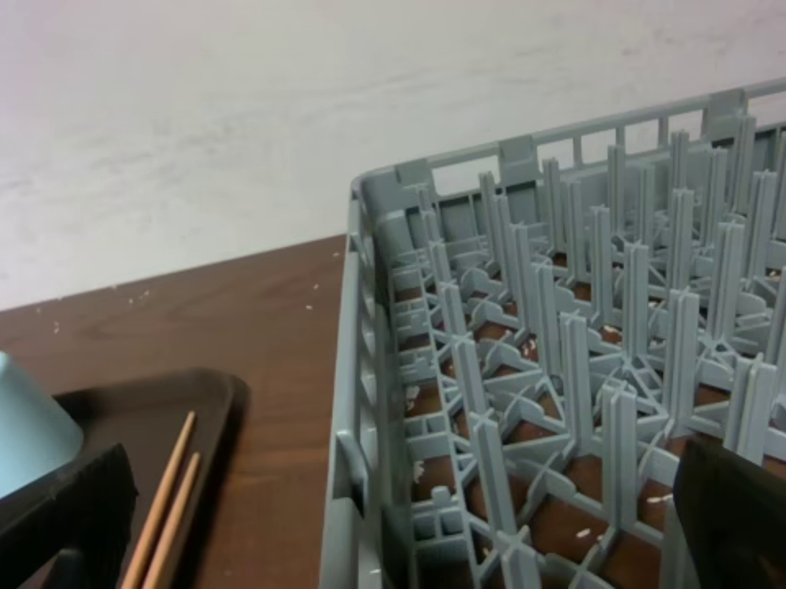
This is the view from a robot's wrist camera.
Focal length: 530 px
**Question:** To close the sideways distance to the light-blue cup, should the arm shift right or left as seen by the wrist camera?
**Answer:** left

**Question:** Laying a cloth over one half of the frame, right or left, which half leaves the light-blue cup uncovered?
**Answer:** right

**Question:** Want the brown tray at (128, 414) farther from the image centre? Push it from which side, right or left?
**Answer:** right

